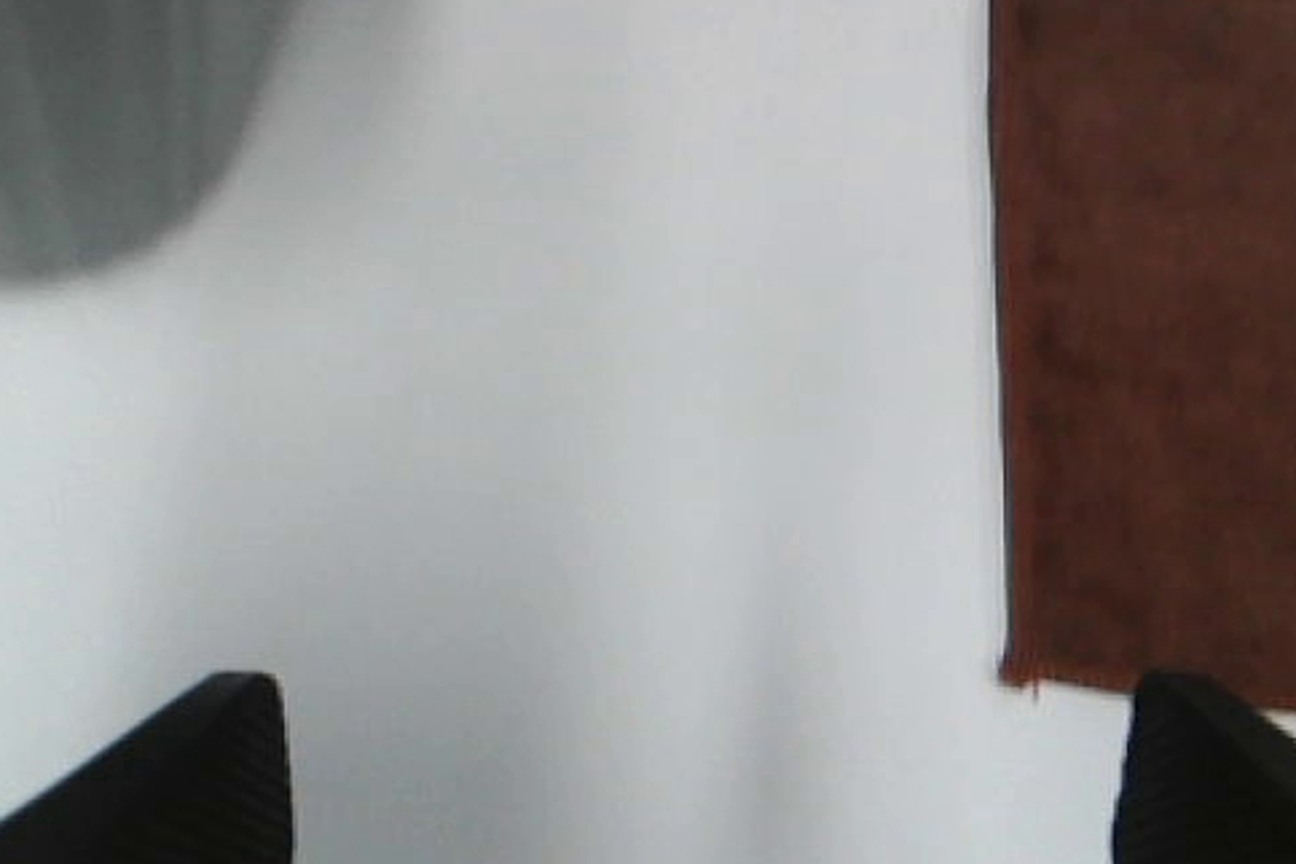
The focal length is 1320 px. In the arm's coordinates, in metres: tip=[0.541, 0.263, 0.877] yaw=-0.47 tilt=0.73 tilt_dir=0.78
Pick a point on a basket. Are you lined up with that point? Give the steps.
Basket: pixel (57, 52)
Going straight down, the gripper lands at: (479, 819)
Offset right in the picture: about -0.071 m
Offset up in the picture: about 0.083 m
Picture right, in the arm's axes = (cos(yaw), sin(yaw)) = (cos(-0.47), sin(-0.47)) = (0.892, -0.453)
Picture up, in the arm's axes = (-sin(yaw), cos(yaw)) = (0.453, 0.892)
Move = offset right * picture right + offset up * picture up = -0.071 * (0.892, -0.453) + 0.083 * (0.453, 0.892) = (-0.026, 0.106) m
Target = tip + move = (0.541, 0.263) + (-0.026, 0.106) = (0.515, 0.369) m
Distance to move = sqrt((-0.026)^2 + 0.106^2) = 0.109 m
Lined up (within 0.02 m)? 0.109 >= 0.02, so no
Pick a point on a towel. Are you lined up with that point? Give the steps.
Towel: pixel (1278, 266)
Going straight down, the gripper lands at: (479, 819)
Offset right in the picture: about 0.208 m
Offset up in the picture: about 0.148 m
Picture right, in the arm's axes = (cos(yaw), sin(yaw)) = (cos(-0.47), sin(-0.47)) = (0.892, -0.453)
Picture up, in the arm's axes = (-sin(yaw), cos(yaw)) = (0.453, 0.892)
Move = offset right * picture right + offset up * picture up = 0.208 * (0.892, -0.453) + 0.148 * (0.453, 0.892) = (0.253, 0.038) m
Target = tip + move = (0.541, 0.263) + (0.253, 0.038) = (0.794, 0.301) m
Distance to move = sqrt(0.253^2 + 0.038^2) = 0.256 m
Lined up (within 0.02 m)? 0.256 >= 0.02, so no
